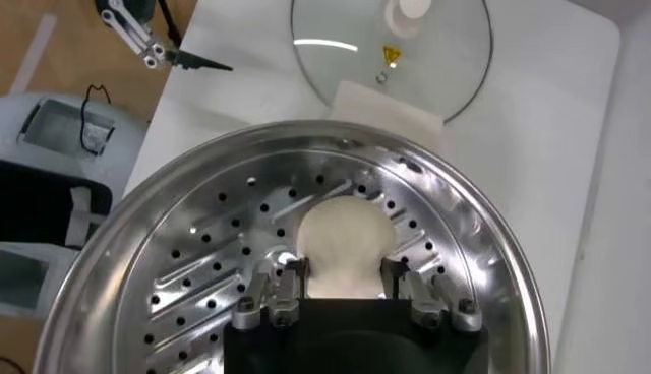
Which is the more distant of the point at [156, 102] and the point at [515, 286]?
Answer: It would be the point at [156, 102].
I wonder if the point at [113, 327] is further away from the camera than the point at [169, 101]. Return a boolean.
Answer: False
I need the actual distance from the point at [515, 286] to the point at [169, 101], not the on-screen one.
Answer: About 41 centimeters apart.
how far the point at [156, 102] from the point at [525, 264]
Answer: It's about 120 centimeters.
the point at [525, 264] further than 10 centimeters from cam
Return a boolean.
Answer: True
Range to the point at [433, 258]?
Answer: Looks like 27 centimeters.
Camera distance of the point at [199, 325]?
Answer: Its depth is about 25 centimeters.
